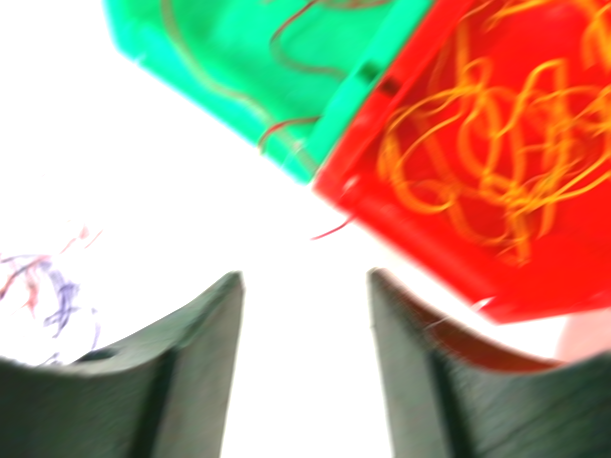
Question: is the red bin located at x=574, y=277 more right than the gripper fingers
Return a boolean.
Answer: True

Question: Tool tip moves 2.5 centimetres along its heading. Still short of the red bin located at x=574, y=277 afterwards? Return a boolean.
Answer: False

